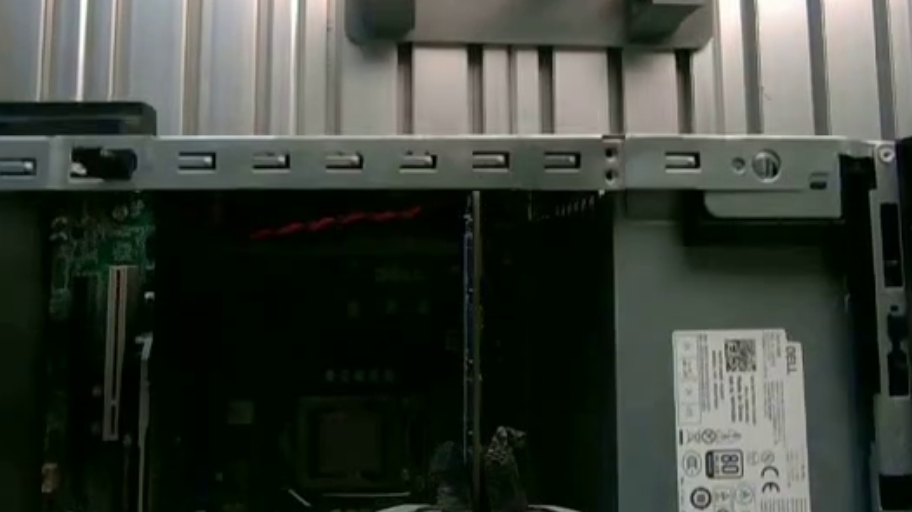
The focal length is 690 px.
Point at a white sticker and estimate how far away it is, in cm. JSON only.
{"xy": [735, 441], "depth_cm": 21.9}
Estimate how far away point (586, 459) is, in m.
0.257
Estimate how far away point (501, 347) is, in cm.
36.2
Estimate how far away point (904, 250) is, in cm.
21.6
